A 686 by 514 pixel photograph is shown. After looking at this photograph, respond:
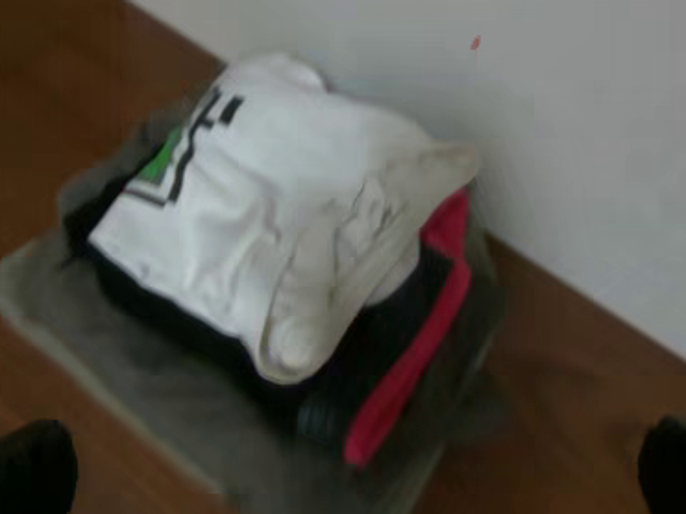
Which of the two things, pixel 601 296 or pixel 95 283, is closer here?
pixel 95 283

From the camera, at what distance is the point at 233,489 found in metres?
0.36

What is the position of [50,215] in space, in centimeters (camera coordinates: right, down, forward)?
(-23.2, -3.4, 48.4)

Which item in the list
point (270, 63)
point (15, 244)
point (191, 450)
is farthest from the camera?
point (15, 244)

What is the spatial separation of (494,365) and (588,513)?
0.413 feet

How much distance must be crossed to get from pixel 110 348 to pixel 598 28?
0.36 m

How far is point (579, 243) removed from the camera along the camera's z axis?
495 millimetres

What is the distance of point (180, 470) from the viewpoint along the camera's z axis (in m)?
0.41

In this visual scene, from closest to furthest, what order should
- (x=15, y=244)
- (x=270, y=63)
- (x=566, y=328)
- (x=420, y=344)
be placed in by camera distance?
(x=420, y=344) < (x=270, y=63) < (x=15, y=244) < (x=566, y=328)

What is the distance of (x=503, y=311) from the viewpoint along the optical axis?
514mm

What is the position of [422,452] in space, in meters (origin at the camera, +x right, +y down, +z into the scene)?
(0.057, 0.137, 0.426)

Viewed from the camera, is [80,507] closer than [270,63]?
Yes

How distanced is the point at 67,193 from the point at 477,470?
357 mm

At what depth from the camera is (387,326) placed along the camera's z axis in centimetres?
38.7

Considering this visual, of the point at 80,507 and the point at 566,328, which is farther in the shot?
the point at 566,328

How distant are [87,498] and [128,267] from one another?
0.15m

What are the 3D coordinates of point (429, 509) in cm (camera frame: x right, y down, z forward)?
(6.2, 17.7, 42.6)

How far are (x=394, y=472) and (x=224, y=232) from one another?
19.4 cm

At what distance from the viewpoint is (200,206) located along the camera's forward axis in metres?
0.39

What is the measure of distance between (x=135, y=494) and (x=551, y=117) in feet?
1.26

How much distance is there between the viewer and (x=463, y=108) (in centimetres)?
46.4

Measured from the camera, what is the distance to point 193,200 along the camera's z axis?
15.47 inches

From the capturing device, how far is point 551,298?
0.53 m
